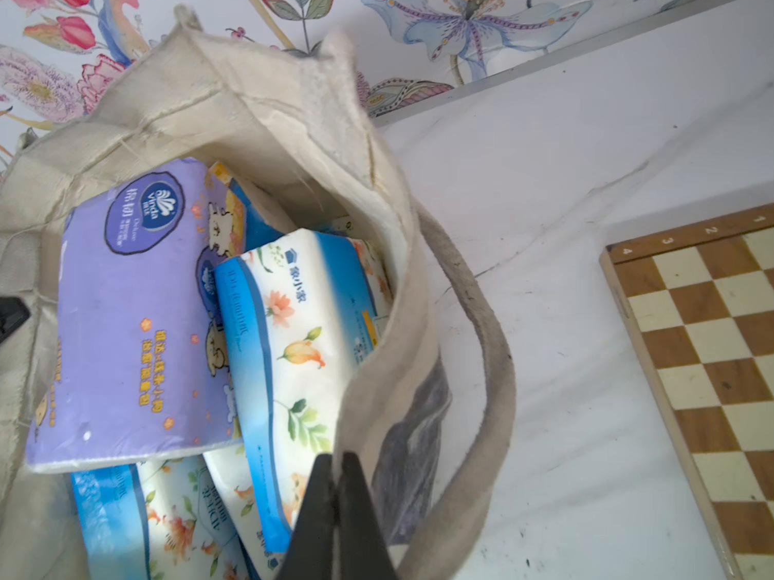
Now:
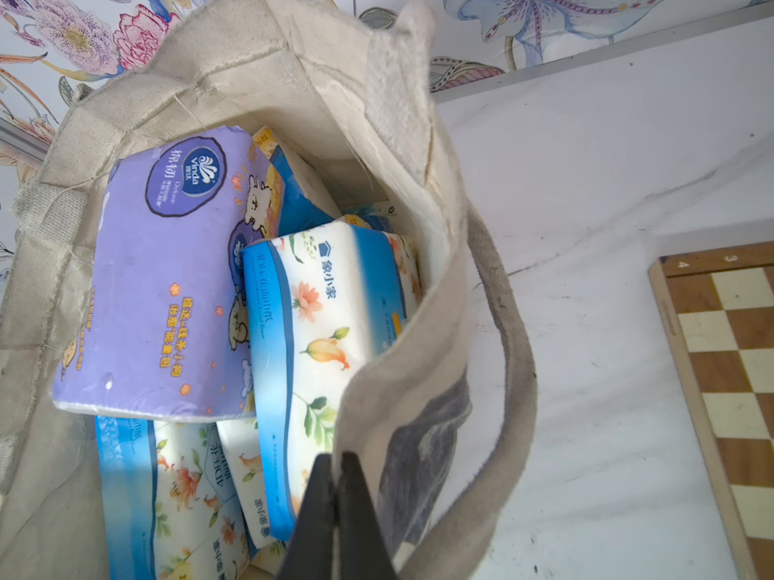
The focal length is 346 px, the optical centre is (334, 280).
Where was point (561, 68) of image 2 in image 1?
[504, 79]
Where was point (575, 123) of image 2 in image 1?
[521, 129]
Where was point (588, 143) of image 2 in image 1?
[534, 146]
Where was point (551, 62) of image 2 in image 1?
[495, 75]
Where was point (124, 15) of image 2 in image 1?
[86, 65]
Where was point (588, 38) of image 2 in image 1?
[524, 51]
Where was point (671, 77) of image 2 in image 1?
[600, 81]
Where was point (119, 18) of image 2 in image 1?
[81, 69]
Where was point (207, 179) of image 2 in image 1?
[166, 211]
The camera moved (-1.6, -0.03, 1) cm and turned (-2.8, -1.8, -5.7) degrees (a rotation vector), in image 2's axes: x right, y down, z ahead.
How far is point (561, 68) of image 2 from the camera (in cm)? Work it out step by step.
In image 1: (504, 79)
Lens distortion: small, but non-square pixels can throw off triangulation
Depth ≈ 38.0 cm
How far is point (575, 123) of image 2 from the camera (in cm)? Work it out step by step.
In image 1: (521, 129)
Lens distortion: small, but non-square pixels can throw off triangulation
Depth ≈ 35.2 cm
